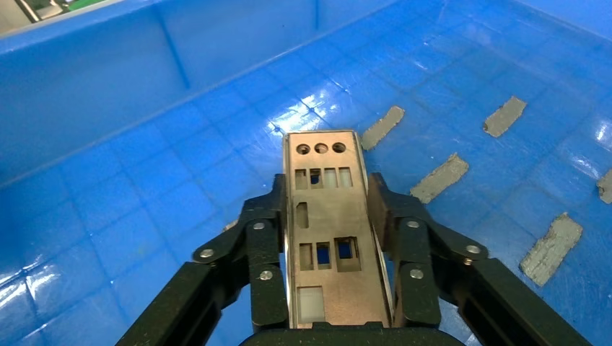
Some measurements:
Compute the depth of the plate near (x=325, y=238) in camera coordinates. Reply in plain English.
Estimated at 15.0 centimetres.

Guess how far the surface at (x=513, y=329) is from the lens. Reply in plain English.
I'd say 7.9 centimetres.

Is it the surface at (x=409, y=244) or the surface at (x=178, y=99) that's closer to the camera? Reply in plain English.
The surface at (x=409, y=244) is closer to the camera.

